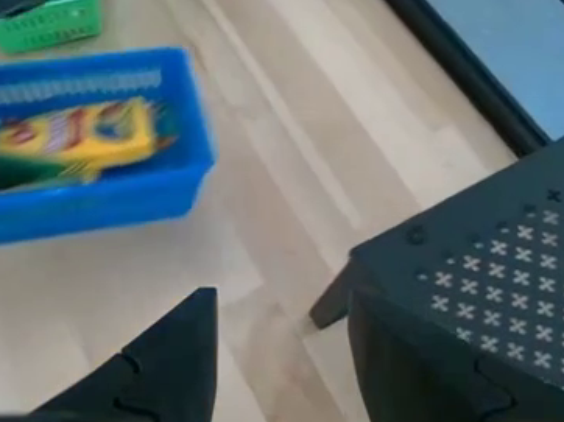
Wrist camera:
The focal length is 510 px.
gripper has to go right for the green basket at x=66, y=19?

no

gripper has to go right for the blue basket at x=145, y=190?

no

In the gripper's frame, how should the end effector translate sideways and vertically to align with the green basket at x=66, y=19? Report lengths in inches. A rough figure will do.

It's 6 in left and 3 in up in the gripper's frame.

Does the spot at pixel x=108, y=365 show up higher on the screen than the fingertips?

No.

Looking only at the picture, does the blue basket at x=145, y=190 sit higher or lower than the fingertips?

In the picture, the blue basket at x=145, y=190 appears higher than the fingertips.

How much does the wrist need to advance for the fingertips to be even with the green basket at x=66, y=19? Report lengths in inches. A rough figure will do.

Around 15 in forward.

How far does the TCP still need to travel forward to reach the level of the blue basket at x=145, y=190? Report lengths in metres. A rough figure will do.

Close to 0.19 m.

